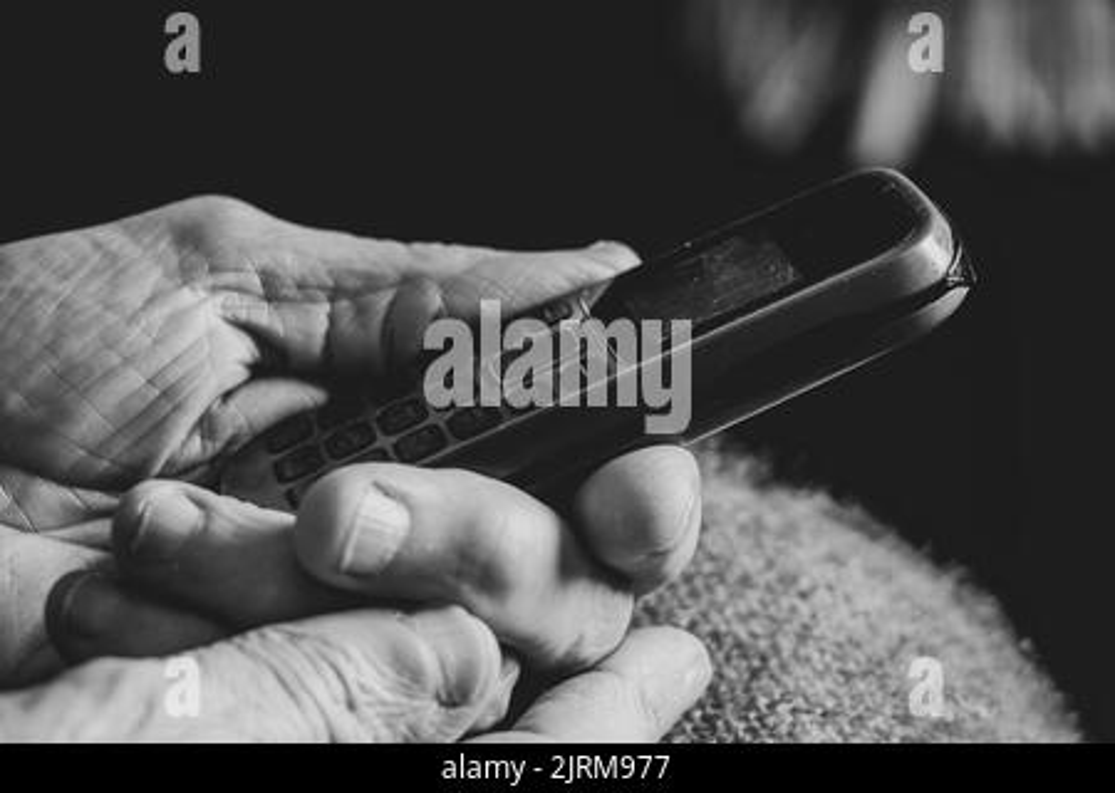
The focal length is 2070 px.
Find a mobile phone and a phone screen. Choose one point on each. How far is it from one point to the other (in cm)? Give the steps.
Mobile phone: pixel (734, 350), depth ≈ 26.9 cm
Phone screen: pixel (712, 281), depth ≈ 27.8 cm
Gap across the image ≈ 1.0 cm
Depth gap = 27.8 - 26.9 = 0.9 cm
Total distance = √(gap across the image² + depth gap²) = √(1.0² + 0.9²) = 1.3 cm
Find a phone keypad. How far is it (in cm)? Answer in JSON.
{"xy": [395, 424], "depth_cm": 27.7}
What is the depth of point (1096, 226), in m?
0.317
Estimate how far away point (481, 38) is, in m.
0.329
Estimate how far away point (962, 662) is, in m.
0.301
